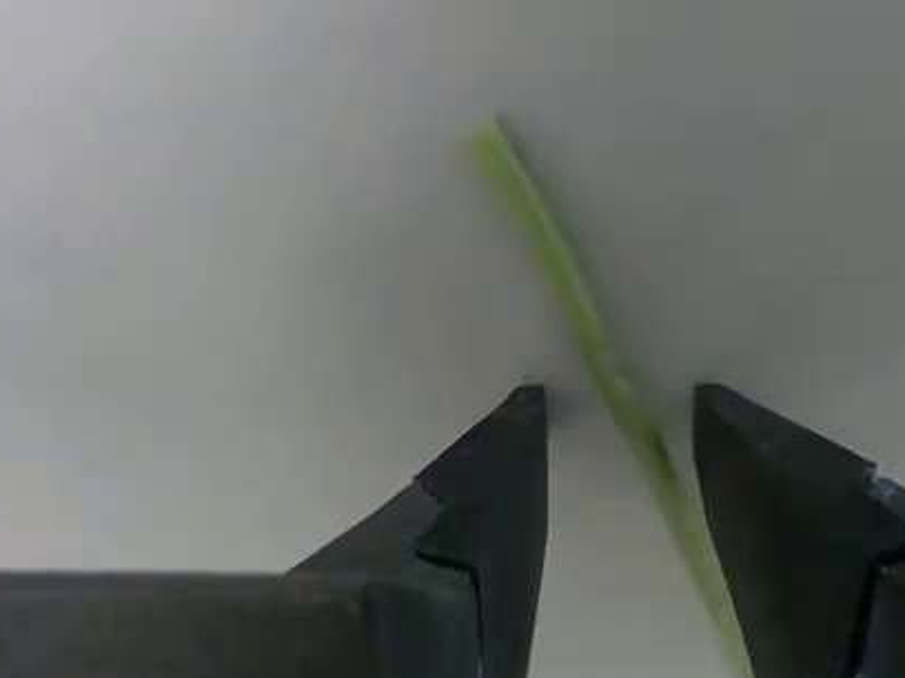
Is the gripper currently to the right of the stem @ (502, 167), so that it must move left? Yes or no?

Yes.

